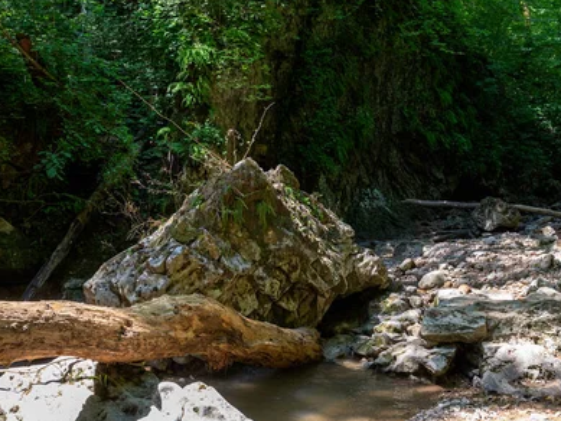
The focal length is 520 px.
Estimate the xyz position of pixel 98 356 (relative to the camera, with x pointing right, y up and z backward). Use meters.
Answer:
(-1.36, -1.09, -3.79)

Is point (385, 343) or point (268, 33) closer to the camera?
point (385, 343)

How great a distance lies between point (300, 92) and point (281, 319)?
622 centimetres

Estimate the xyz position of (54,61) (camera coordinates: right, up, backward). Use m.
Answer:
(-3.39, 2.22, -7.78)

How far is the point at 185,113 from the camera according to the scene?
844cm

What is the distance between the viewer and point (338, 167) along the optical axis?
10.8m

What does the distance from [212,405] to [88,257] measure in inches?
206

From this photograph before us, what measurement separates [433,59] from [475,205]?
390 centimetres

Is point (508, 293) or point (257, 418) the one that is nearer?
point (257, 418)

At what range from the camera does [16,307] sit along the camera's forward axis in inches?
135

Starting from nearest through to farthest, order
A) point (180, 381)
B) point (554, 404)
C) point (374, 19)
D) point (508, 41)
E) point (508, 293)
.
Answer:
1. point (554, 404)
2. point (180, 381)
3. point (508, 293)
4. point (374, 19)
5. point (508, 41)

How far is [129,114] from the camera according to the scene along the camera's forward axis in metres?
8.73

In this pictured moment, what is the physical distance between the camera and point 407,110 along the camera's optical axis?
1301 centimetres

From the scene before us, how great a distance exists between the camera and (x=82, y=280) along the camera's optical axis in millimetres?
7856

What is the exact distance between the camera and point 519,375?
4592mm

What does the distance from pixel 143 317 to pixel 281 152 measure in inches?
272

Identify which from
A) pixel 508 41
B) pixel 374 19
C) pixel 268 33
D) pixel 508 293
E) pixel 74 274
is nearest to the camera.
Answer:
pixel 508 293

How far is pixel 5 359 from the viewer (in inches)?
133

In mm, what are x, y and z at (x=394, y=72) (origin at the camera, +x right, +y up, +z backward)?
(2708, 3279, -12783)

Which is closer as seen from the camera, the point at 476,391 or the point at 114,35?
the point at 476,391

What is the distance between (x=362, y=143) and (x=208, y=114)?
4528mm

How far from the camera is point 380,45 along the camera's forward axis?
1226 cm

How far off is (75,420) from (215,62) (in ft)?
20.2
